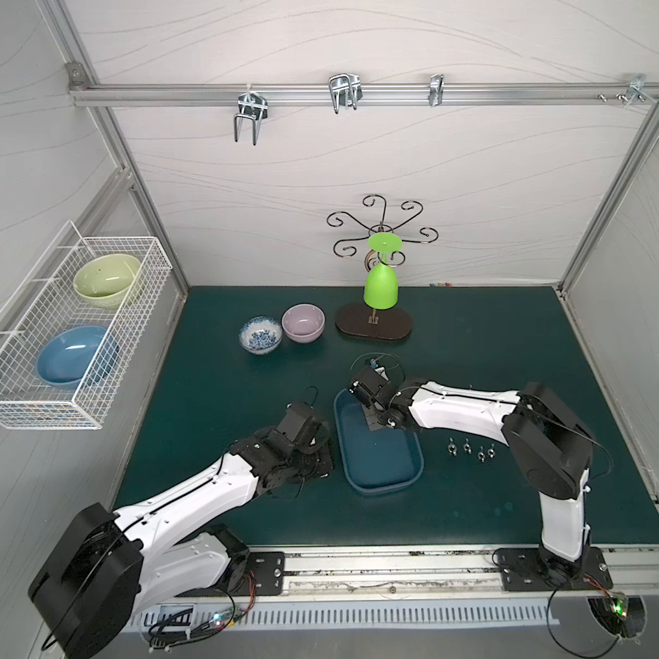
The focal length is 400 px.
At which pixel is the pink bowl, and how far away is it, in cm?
(303, 322), 110.5 cm
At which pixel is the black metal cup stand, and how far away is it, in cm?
(357, 320), 112.6 cm
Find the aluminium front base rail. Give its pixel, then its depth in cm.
(476, 569), 77.1 cm
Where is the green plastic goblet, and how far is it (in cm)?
(381, 288), 94.2 cm
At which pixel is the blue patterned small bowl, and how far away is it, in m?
(262, 334), 1.107 m
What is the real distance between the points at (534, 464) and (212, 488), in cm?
41.5
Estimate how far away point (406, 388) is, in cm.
69.6
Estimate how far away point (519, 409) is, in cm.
54.5
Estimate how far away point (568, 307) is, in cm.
125.2
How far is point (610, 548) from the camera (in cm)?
79.2
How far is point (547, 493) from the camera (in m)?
0.53
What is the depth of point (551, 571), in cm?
66.4
